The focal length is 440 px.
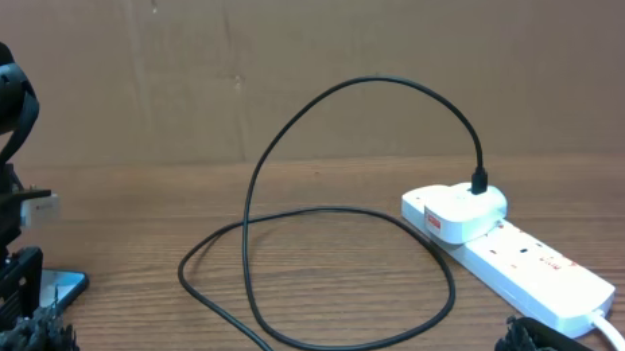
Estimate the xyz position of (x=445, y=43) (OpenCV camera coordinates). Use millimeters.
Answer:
(169, -169, 566)

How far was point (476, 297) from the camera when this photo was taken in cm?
36.2

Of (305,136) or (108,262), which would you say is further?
(305,136)

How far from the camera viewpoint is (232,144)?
65.1 cm

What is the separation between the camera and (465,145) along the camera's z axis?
0.619m

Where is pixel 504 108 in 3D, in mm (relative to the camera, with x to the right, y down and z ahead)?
(255, -90, 592)

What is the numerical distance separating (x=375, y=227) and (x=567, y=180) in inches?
9.89

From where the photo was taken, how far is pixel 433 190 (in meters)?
0.465

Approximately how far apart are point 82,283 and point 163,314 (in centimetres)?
9.6

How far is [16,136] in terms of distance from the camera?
12.22 inches

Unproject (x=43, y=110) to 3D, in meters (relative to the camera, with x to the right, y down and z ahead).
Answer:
(-0.416, -0.100, 0.657)

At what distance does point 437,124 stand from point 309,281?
323 millimetres

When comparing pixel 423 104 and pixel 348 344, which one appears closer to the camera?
pixel 348 344

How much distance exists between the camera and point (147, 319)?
36.3cm

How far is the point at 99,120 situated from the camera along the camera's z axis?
654 millimetres

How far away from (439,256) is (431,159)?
23.0 cm

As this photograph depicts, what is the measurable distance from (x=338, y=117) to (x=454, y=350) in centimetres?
37.3

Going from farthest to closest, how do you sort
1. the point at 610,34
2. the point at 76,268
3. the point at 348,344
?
the point at 610,34
the point at 76,268
the point at 348,344

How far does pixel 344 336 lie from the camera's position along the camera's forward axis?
1.094 ft

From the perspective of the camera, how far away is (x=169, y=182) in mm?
608

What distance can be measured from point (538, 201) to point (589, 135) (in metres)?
0.178

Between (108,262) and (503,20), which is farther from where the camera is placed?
(503,20)

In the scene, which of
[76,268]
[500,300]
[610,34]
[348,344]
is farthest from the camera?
[610,34]
